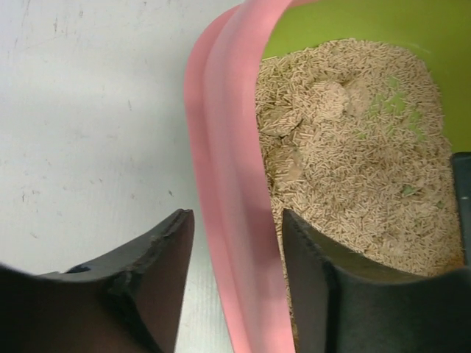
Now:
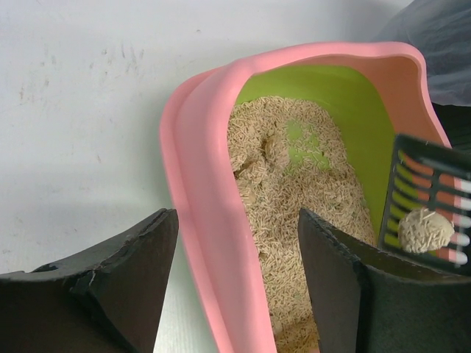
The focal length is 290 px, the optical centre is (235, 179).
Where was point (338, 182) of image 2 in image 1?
[423, 160]
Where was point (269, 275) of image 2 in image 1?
hidden
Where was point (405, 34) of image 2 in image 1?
out of view
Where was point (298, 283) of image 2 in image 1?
hidden
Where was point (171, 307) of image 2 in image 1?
[191, 276]
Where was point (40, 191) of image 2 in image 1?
[68, 135]
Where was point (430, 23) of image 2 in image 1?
out of view
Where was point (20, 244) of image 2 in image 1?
[48, 187]
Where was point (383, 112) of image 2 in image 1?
out of view
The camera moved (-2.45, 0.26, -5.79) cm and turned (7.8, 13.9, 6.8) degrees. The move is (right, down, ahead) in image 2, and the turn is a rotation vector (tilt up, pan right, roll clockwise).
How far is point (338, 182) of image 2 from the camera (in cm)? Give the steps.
Match in image 1: (423, 160)
Lens distortion: small
With the camera's turn undone = (423, 160) rotated by (-7.8, -13.9, -6.8) degrees = (334, 184)
Parallax in x = 334 - 338 = -4 px, too small to triangulate
Estimated depth ≈ 38.2 cm
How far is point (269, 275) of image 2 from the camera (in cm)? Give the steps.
Match in image 1: hidden, so can't triangulate
Estimated depth ≈ 31.5 cm
